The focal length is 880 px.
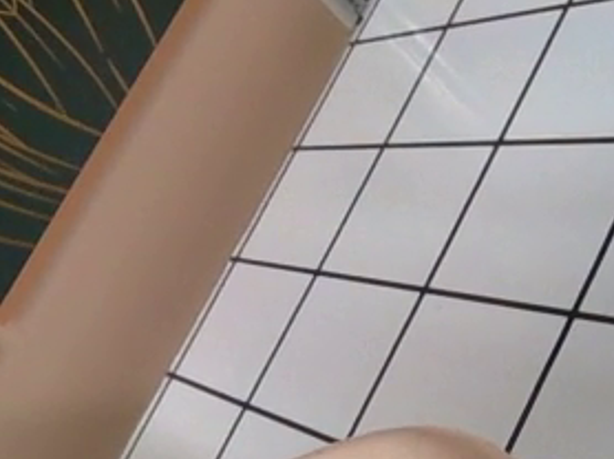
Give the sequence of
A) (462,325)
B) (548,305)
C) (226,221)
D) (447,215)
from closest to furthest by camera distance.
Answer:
(548,305) → (462,325) → (447,215) → (226,221)

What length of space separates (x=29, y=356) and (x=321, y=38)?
379mm

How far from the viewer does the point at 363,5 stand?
80.5 centimetres

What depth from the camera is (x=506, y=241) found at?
0.483 metres

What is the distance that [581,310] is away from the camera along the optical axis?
0.423m

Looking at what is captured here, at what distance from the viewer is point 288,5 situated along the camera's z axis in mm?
784

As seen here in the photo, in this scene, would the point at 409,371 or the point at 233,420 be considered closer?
the point at 409,371

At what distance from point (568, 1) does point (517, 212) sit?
156 millimetres

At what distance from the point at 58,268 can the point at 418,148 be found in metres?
0.288

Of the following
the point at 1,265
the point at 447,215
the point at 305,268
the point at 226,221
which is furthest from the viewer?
the point at 226,221

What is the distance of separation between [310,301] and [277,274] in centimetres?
5.1

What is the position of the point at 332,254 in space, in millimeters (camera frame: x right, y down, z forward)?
(16, 18, 584)

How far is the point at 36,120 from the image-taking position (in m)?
0.655

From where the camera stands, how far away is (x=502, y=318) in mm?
453

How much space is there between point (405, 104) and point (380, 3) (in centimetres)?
13.9

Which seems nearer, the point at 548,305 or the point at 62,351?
the point at 548,305

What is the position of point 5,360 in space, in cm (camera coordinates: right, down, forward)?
(-23.0, 10.0, 64.4)

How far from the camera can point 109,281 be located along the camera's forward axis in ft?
2.267

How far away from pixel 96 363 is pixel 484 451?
62.9cm

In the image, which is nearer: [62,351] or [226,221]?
[62,351]

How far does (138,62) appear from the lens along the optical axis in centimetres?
70.3

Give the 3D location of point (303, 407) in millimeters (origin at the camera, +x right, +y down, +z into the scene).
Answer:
(-2, 107, 518)

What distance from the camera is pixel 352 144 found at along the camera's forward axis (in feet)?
2.102
